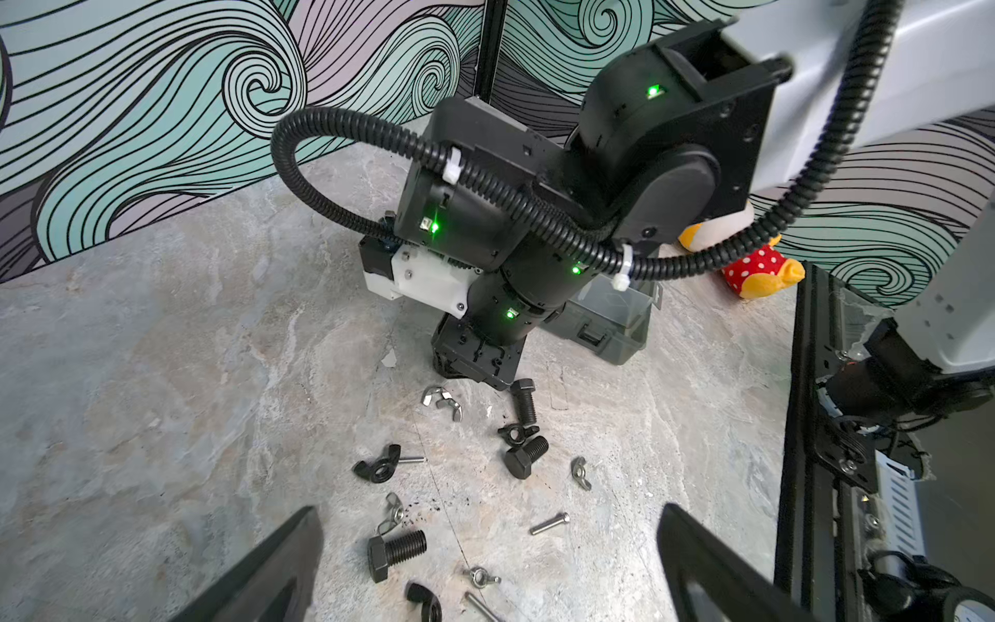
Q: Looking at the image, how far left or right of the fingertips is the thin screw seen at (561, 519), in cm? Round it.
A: 6 centimetres right
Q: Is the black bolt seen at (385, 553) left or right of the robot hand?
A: Left
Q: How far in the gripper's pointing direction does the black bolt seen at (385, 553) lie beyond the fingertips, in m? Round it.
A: 0.09 metres
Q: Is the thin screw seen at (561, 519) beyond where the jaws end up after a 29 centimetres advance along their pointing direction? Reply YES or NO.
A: NO
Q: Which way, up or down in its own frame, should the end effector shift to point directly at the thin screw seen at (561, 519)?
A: Down
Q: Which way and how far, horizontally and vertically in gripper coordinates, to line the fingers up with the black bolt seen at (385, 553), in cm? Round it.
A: 8 centimetres left, 16 centimetres down
